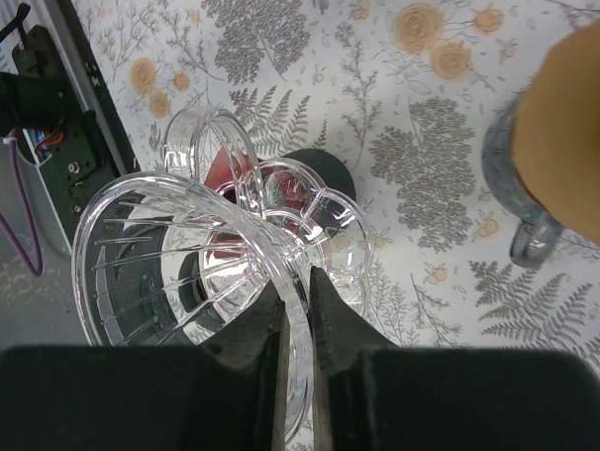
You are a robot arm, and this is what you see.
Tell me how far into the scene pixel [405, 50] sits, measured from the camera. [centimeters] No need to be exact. 33 cm
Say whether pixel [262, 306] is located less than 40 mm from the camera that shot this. No
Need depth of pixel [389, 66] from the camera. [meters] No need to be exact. 0.34 m
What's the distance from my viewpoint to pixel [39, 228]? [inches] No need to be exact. 22 in
